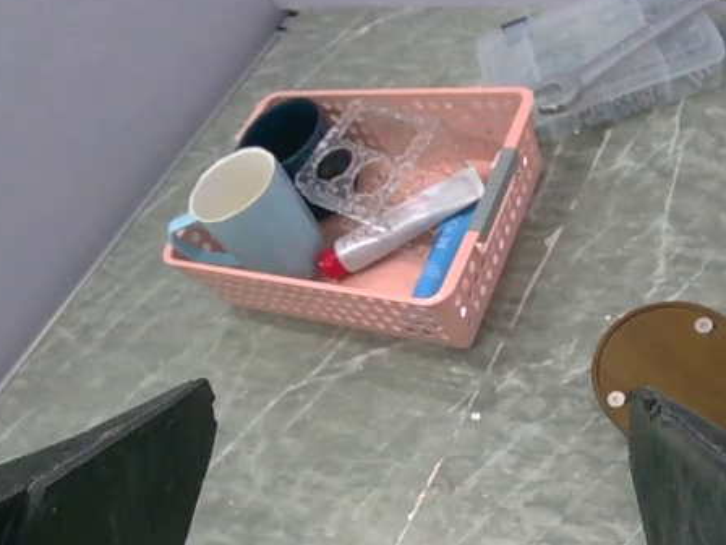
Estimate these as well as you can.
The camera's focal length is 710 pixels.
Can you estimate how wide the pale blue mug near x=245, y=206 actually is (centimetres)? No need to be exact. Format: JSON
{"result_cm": 11}

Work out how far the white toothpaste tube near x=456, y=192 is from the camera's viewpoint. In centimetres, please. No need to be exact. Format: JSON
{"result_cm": 60}

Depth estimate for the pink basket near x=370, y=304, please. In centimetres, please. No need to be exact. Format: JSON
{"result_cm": 53}

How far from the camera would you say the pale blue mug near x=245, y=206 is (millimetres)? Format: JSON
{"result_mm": 560}

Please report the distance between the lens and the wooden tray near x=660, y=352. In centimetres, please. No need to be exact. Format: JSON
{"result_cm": 46}

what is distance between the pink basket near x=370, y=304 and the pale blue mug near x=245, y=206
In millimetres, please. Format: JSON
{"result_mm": 132}

